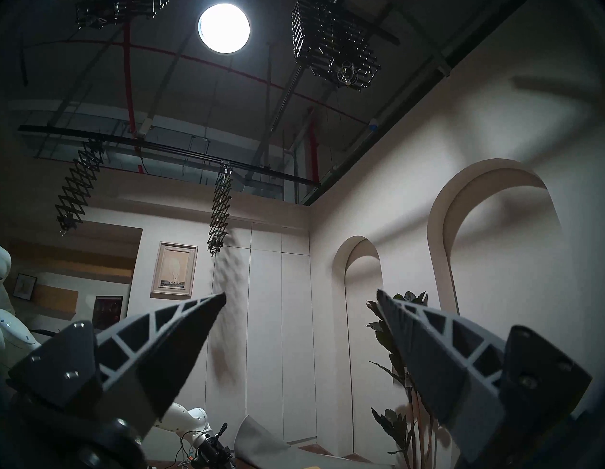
the spot at [517, 155] range from camera	1.1 m
the spot at [193, 193]-the spot at [369, 286] closer to camera	The spot at [369, 286]
the spot at [141, 83] depth value	3.3 m
depth order the spot at [145, 94] vs the spot at [258, 328] - farther	The spot at [145, 94]
the spot at [439, 291] distance from lens	1.5 m
true distance the spot at [517, 155] to the spot at [141, 83]	4.9 m
